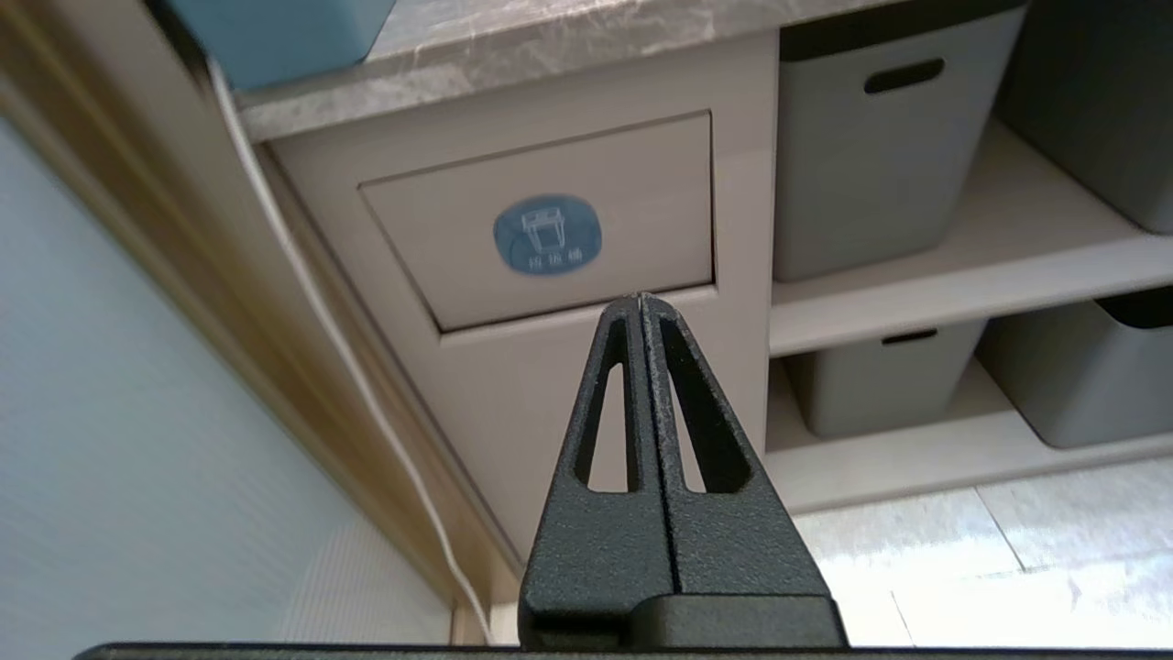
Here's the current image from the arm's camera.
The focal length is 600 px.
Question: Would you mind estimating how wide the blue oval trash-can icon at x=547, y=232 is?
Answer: 3.9 inches

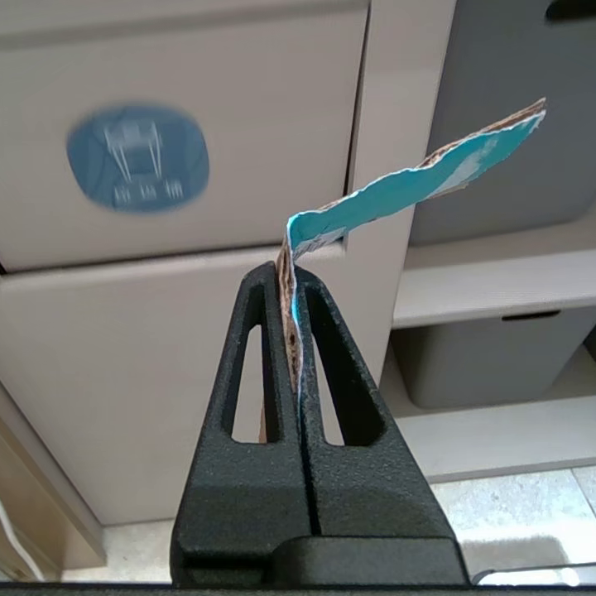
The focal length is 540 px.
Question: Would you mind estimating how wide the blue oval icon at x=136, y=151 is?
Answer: 3.9 inches

